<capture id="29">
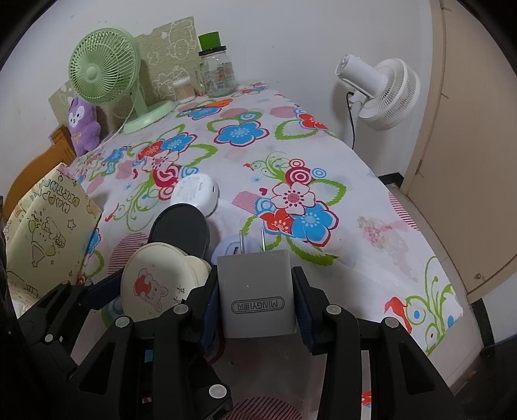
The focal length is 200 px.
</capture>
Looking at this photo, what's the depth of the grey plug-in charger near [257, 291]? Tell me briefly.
Approximately 9.5 cm.
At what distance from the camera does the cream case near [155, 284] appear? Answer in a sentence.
I'd say 11.9 cm.
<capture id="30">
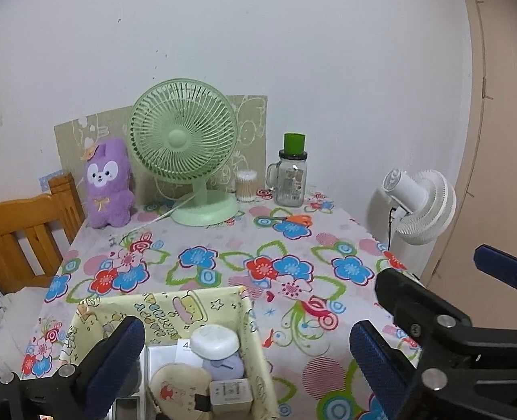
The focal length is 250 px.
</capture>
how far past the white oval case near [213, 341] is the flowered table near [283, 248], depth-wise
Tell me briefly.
Roughly 26.1 cm farther from the camera.
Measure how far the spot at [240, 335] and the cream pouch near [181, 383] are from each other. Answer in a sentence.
My estimate is 8.3 cm.
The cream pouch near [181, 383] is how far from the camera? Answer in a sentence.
The cream pouch near [181, 383] sits about 19.4 cm away.
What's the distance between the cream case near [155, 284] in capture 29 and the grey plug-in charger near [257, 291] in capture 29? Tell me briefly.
approx 7.4 cm
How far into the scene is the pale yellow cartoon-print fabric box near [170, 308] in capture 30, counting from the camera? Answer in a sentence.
That's 24.0 cm.
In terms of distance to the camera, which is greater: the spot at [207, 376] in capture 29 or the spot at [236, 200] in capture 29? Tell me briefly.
The spot at [236, 200] in capture 29, I'd say.
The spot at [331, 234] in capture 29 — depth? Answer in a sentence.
Its depth is about 14.8 cm.
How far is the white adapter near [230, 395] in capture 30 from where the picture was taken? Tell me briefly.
17.8 cm or so.
